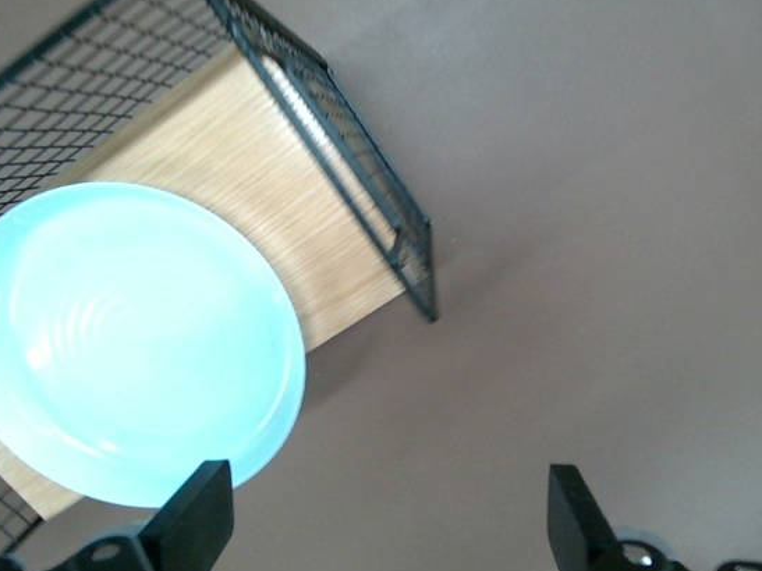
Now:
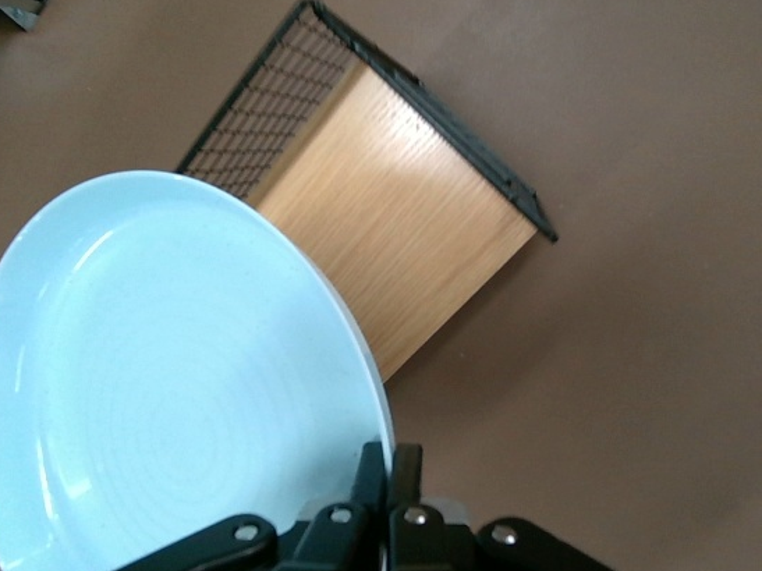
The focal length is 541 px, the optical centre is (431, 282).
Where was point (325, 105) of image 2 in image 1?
[197, 75]
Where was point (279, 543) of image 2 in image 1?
on the gripper
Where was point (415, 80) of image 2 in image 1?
[324, 65]
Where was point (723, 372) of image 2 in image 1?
[576, 435]
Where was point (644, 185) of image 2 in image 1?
[540, 238]
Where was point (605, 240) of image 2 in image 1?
[491, 284]
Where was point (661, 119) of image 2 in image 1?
[571, 175]
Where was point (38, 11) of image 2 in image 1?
out of view
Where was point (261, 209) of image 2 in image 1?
[91, 182]
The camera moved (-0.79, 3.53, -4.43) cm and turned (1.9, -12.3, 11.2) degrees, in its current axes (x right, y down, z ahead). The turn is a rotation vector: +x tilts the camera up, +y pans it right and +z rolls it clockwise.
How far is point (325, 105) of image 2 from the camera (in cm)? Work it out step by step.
Same point in image 1: (197, 75)
Lens distortion: small
Corrected for the turn = (197, 75) rotated by (-1.9, 12.3, -11.2) degrees = (296, 143)
Parallax in y = 143 - 105 = 38 px
Pixels from centre = 143 - 282 = -139 px
Depth = (focal length * move down - pixels from centre * move ahead) / parallax = (541 * 3.53 - (-139) * (-4.43)) / 38 = (1909.73 - 615.77) / 38 = 1293.96 / 38 = 34.1 cm
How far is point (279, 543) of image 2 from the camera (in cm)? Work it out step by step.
Same point in image 1: it moves with the camera, so can't triangulate
Depth by eye ≈ 11.5 cm
